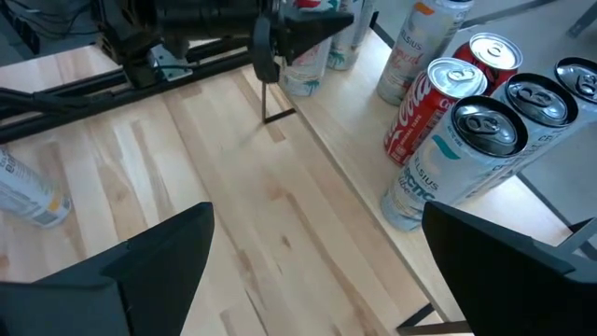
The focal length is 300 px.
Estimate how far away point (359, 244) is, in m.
0.470
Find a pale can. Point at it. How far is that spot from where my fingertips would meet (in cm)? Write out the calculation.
Where the fingertips would meet: pixel (326, 218), depth ≈ 10.9 cm
Pale can: pixel (476, 141), depth ≈ 20.6 cm
Ahead = object depth - fingertip depth = 20.6 - 10.9 = 9.7 cm
Right of the fingertips ≈ 11.2 cm
Down from the fingertips ≈ -3.5 cm
Total distance = √(ahead² + right² + down²) = √(9.7² + 11.2² + (-3.5)²) = 15.2 cm
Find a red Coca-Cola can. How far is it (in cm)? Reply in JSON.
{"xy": [452, 79], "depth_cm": 27.6}
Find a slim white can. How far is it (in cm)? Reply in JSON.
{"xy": [34, 199], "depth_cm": 38.4}
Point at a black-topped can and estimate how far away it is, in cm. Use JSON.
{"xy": [544, 103], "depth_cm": 22.6}
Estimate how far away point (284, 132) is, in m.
0.563
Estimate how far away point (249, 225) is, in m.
0.470
